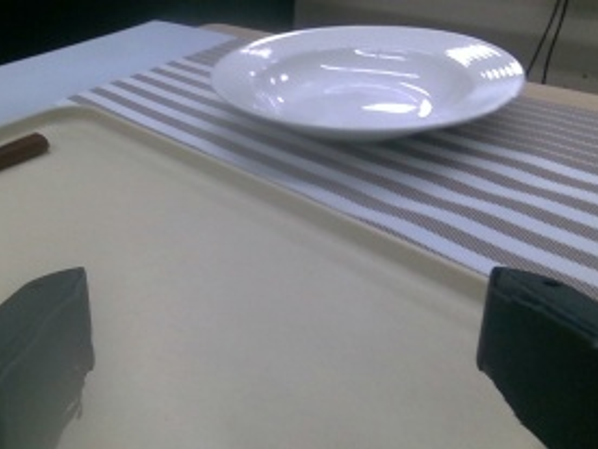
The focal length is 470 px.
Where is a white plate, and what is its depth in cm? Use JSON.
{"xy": [356, 83], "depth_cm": 38.9}
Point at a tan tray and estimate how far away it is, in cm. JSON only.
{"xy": [291, 400], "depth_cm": 16.5}
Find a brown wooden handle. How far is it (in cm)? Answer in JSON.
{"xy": [27, 146], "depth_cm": 32.4}
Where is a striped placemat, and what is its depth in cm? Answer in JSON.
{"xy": [551, 189], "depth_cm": 25.9}
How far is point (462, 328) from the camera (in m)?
0.184
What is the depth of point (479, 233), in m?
0.235
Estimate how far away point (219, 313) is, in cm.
20.0
